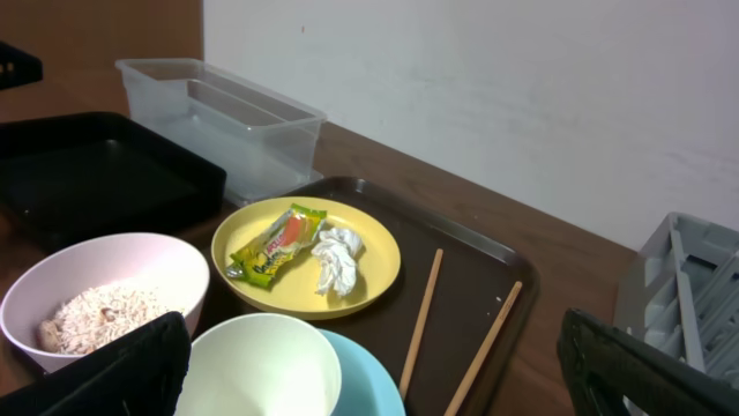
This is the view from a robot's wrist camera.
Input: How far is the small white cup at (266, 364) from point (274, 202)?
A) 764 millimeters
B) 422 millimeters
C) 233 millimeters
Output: C
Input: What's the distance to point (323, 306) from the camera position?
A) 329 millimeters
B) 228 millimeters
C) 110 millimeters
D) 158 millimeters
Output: A
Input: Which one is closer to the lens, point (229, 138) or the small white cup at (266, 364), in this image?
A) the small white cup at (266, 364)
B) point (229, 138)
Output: A
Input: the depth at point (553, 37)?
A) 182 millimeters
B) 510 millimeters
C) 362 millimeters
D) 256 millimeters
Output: B
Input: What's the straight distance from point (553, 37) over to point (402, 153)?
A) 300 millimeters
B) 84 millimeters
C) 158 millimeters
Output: A
